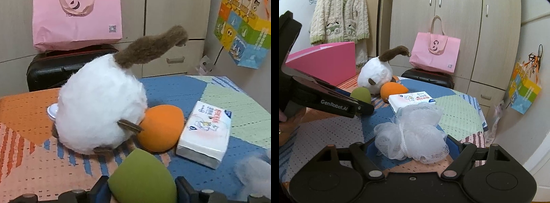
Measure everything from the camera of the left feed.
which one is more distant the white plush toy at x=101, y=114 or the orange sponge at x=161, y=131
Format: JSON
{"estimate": "orange sponge"}
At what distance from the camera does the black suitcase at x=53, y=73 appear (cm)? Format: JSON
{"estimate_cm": 68.6}
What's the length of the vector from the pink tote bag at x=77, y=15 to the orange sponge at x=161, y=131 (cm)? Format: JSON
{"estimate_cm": 66.5}
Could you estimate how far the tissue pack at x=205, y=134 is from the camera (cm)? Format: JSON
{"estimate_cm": 19.4}
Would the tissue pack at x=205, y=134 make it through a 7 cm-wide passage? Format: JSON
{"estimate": true}
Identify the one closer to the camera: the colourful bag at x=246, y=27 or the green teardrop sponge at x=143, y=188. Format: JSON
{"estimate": "green teardrop sponge"}
